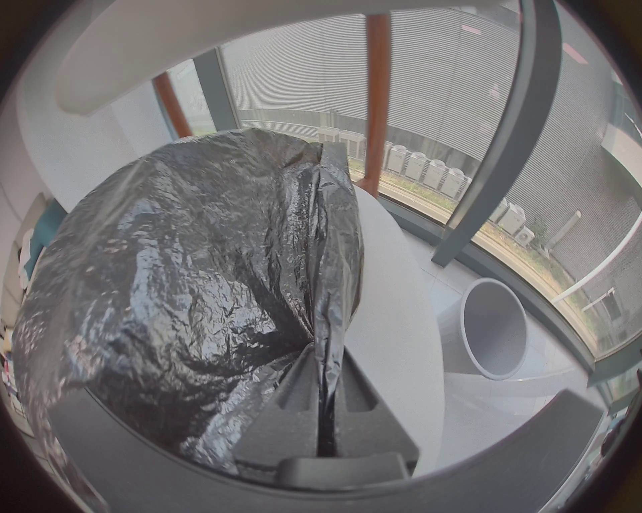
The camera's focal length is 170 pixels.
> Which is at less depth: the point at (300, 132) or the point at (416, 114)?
the point at (416, 114)
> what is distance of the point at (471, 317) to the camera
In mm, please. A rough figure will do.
approximately 391 millimeters
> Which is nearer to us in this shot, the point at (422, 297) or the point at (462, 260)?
the point at (422, 297)
